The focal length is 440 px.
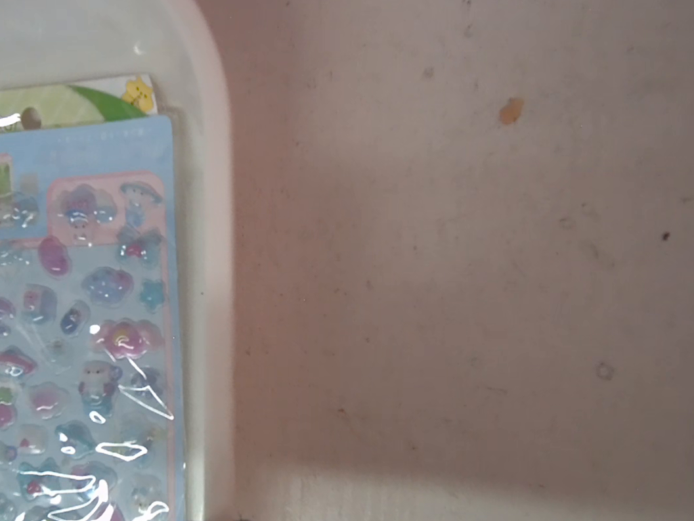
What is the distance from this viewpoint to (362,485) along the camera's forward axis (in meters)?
0.147

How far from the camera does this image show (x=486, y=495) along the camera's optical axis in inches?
5.96

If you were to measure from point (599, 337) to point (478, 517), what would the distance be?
0.205 feet

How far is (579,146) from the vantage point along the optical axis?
0.536 feet

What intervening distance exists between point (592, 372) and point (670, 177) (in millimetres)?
58

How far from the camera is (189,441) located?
0.137 m

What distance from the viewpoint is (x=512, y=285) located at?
0.158 m

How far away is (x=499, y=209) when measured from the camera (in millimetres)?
159

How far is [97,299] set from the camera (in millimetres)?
134

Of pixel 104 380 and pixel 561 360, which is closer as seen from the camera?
pixel 104 380

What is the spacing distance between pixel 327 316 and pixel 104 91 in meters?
0.105

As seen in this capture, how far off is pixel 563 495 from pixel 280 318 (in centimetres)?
9.8

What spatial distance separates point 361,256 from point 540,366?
0.062 m

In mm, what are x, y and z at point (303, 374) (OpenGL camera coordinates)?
(-15, -35, -148)

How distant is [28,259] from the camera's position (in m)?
0.132

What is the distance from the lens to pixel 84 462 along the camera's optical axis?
0.424 ft

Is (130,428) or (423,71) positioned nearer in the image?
(130,428)

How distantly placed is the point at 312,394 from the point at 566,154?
0.104 meters

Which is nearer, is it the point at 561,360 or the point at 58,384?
the point at 58,384

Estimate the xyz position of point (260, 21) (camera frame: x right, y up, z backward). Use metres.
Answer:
(-0.031, 0.076, -0.156)

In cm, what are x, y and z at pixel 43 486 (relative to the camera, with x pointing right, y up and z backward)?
(-10.4, -7.4, -12.7)
